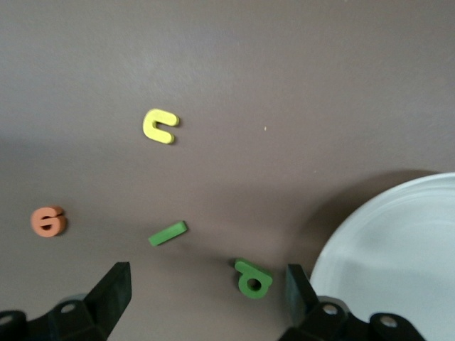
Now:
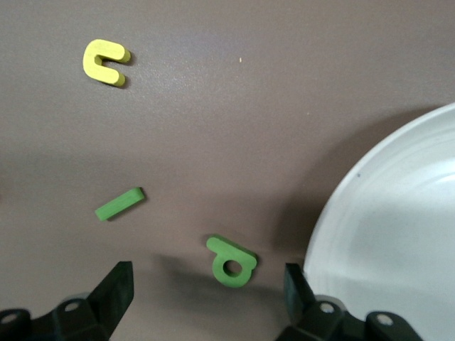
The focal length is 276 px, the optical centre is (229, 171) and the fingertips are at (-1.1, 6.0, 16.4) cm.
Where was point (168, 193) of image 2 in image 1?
[205, 226]
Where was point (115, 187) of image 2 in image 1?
[165, 220]
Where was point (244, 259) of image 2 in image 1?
[262, 278]
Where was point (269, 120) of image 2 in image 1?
[284, 174]
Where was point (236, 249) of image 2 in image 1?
[256, 270]
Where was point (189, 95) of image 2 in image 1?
[223, 151]
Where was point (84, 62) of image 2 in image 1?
[144, 126]
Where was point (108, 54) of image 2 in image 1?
[163, 121]
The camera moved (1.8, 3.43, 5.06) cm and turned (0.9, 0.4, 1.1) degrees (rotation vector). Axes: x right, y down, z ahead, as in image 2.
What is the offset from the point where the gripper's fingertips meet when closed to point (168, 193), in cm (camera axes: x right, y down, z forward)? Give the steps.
In image 1: (205, 226)
Lens distortion: small
With the camera's turn undone = (205, 226) rotated by (-0.9, -0.4, -1.1) degrees = (204, 231)
Parallax in y = 231 - 193 = 38 px
Pixels from centre = 231 - 171 = 60 px
Depth = (focal length * move down - pixels from centre * move ahead) / parallax = (276 * 3.43 - 60 * 5.06) / 38 = (946.68 - 303.6) / 38 = 643.08 / 38 = 16.9 cm
Right of the camera = (x - centre x) * depth / focal length = (168 - 229) * 16.9 / 276 = -3.7 cm
Down from the camera = (y - centre y) * depth / focal length = (193 - 171) * 16.9 / 276 = 1.3 cm
From the fingertips = (right, down, depth) - fingertips = (-3.7, 1.3, 16.9) - (-1.1, 6.0, 16.4) = (-2.6, -4.7, 0.5) cm
Between the fingers? no
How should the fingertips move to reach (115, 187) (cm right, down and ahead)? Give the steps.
In image 1: (165, 220)
Lens distortion: small
With the camera's turn undone = (165, 220) rotated by (-0.9, -0.4, -1.1) degrees = (164, 226)
Parallax in x = 164 - 115 = 49 px
Pixels from centre = 164 - 229 = -65 px
Depth = (focal length * move right - pixels from centre * move ahead) / parallax = (276 * 1.8 - (-65) * 5.06) / 49 = (496.8 - (-328.9)) / 49 = 825.7 / 49 = 16.9 cm
Right of the camera = (x - centre x) * depth / focal length = (115 - 229) * 16.9 / 276 = -7.0 cm
Down from the camera = (y - centre y) * depth / focal length = (187 - 171) * 16.9 / 276 = 1.0 cm
From the fingertips = (right, down, depth) - fingertips = (-7.0, 1.0, 16.9) - (-1.1, 6.0, 16.4) = (-5.9, -5.0, 0.5) cm
Between the fingers? no
